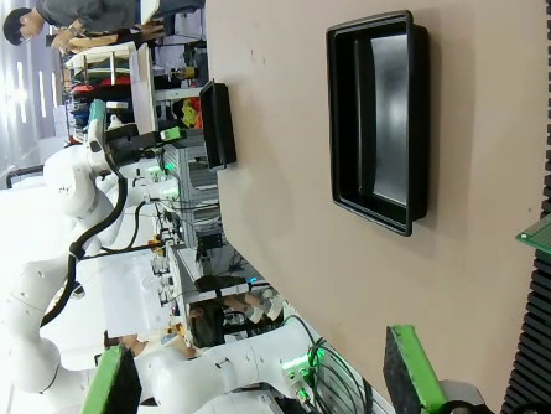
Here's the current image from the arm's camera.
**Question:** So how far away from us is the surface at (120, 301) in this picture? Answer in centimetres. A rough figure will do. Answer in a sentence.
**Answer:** In this image, the depth of the surface at (120, 301) is roughly 253 cm.

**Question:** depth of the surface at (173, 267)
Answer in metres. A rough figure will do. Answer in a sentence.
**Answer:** The surface at (173, 267) lies at roughly 2.65 m from the camera.

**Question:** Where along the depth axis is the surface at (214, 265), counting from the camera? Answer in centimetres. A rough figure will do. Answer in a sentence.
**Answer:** Relative to the camera, the surface at (214, 265) sits at a depth of 326 cm.

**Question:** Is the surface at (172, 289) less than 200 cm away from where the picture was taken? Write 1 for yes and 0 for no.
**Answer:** 0

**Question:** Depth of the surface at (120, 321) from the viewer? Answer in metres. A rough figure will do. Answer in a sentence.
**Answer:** From the lens, the surface at (120, 321) is about 2.43 m away.

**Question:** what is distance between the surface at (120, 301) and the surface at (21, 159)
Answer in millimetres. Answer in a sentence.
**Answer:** Going straight from the surface at (120, 301) to the surface at (21, 159) covers 4067 mm.

